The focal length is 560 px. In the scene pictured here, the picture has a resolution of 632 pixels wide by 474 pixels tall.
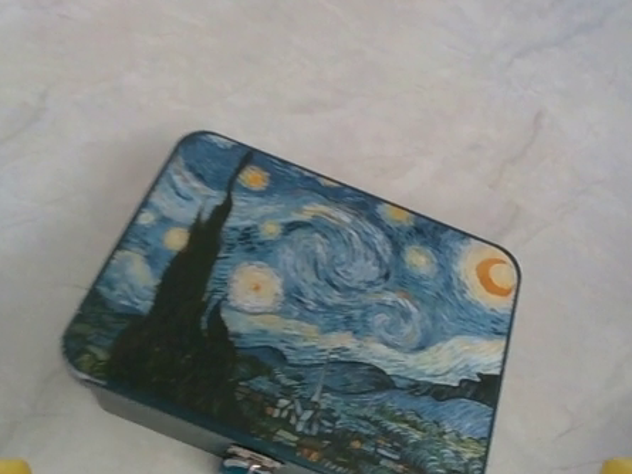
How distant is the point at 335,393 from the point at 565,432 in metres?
0.170

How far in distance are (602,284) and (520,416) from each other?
0.116 metres

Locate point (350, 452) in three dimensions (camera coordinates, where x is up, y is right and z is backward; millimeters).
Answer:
(-82, 13, -207)

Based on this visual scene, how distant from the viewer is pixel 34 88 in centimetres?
35.3

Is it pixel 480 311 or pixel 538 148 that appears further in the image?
pixel 538 148

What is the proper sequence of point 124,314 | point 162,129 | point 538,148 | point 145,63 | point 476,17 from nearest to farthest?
point 124,314, point 162,129, point 145,63, point 538,148, point 476,17

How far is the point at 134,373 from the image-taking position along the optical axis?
0.206 meters

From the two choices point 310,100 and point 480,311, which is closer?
point 480,311

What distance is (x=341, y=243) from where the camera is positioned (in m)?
0.252

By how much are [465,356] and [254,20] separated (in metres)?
0.300

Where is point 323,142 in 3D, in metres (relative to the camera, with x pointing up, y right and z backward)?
(0.062, 0.005, -0.377)

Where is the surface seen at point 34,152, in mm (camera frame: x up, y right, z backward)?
(50, -166, -330)

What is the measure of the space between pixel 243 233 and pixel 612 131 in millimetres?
337

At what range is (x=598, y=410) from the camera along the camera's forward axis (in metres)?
0.320

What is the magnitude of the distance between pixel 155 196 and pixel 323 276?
81 millimetres

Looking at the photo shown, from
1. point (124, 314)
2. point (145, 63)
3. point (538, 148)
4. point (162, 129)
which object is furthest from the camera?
point (538, 148)

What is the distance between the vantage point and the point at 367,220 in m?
0.260

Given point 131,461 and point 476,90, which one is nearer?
point 131,461

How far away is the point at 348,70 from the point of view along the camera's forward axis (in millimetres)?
416

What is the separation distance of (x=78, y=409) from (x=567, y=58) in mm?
449

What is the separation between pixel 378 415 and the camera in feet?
0.710

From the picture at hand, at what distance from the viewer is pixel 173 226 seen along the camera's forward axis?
0.241 metres

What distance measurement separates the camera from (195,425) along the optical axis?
0.202 meters
